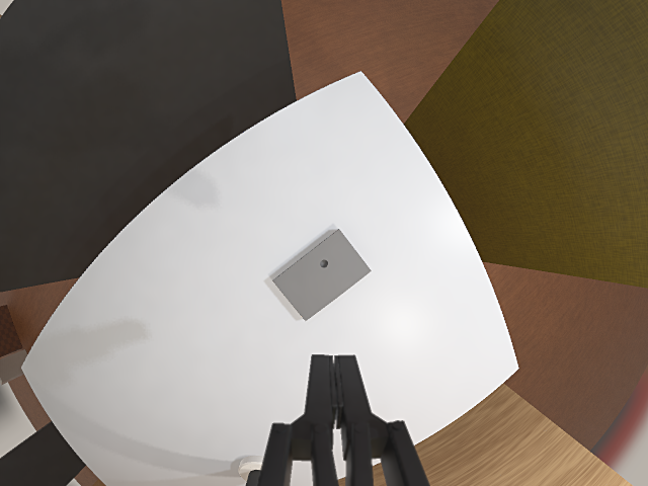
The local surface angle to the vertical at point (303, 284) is 90°.
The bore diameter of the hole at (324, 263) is 1.0 cm.
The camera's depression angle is 88°.
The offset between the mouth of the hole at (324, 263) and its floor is 0.6 cm.
